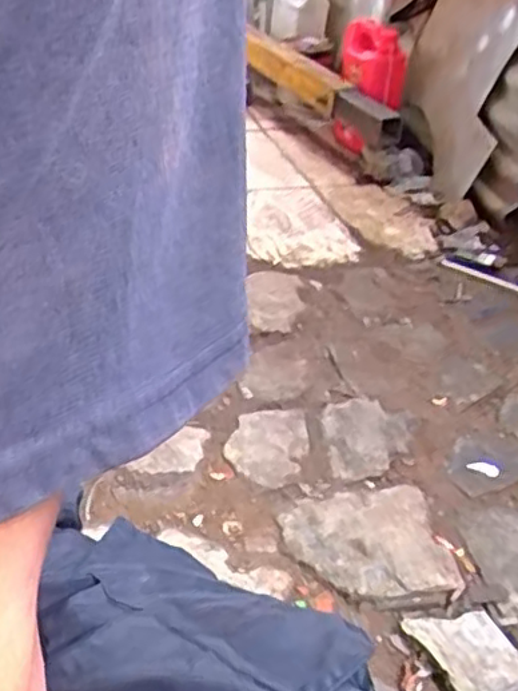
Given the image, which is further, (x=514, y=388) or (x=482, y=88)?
(x=482, y=88)

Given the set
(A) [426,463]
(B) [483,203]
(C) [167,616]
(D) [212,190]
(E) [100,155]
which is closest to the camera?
(E) [100,155]

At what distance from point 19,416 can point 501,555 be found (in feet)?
2.791

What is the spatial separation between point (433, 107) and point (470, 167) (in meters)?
0.192

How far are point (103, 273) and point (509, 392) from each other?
3.461 feet

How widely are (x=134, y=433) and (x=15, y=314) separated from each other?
0.057 metres

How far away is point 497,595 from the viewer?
859 mm

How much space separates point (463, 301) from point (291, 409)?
0.409 meters

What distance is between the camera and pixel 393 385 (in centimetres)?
118.5

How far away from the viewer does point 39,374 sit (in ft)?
0.613

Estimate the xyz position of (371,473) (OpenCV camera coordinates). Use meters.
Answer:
(0.147, 0.170, 0.998)

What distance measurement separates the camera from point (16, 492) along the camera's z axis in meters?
0.191

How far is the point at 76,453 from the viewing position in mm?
205

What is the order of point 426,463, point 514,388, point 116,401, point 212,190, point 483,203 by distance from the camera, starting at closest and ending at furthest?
point 116,401 < point 212,190 < point 426,463 < point 514,388 < point 483,203

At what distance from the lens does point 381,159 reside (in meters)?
1.695

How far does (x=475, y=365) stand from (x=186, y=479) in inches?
19.94

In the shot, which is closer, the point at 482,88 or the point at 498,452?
the point at 498,452

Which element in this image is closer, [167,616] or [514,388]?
[167,616]

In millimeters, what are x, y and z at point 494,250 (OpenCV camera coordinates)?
(419, -164, 1437)

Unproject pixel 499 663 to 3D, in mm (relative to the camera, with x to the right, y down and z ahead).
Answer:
(255, 337, 792)

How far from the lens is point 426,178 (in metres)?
1.613

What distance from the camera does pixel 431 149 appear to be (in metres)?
1.673

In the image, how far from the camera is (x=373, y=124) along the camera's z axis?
5.386ft
